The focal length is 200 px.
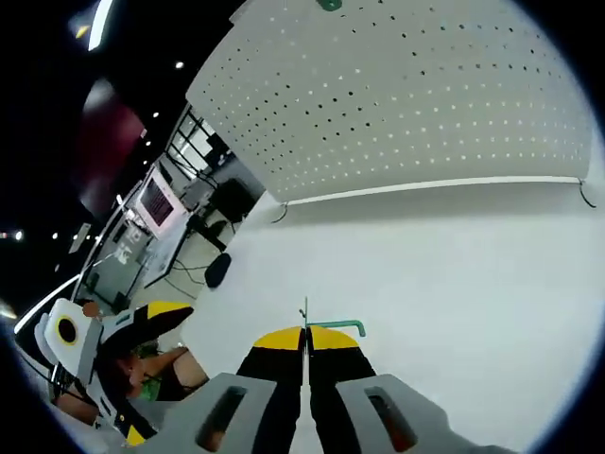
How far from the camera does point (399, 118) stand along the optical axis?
0.700 feet

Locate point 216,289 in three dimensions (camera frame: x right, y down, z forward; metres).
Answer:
(-0.218, 0.136, 0.439)

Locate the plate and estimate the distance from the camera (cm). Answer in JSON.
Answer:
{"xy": [406, 104], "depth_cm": 19.1}

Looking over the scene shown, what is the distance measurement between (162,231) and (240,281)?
0.59 metres

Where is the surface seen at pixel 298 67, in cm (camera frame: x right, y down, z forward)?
(-1.0, -22.7, 20.3)

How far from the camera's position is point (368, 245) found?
0.28 m

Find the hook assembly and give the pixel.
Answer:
[357,323]

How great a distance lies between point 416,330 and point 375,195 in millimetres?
241

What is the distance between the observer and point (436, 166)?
0.796 feet

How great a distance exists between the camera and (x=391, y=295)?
211mm

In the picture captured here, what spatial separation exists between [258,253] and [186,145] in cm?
594.1

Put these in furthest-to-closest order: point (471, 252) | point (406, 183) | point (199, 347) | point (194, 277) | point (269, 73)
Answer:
point (194, 277) → point (199, 347) → point (406, 183) → point (269, 73) → point (471, 252)

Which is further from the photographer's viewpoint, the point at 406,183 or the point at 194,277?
the point at 194,277

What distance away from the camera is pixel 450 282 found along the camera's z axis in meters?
0.17

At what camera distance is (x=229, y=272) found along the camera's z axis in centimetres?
45.4

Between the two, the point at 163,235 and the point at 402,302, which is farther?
the point at 163,235

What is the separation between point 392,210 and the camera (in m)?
0.29

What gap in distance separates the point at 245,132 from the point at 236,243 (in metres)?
0.30

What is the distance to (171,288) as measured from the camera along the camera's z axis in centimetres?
282.3
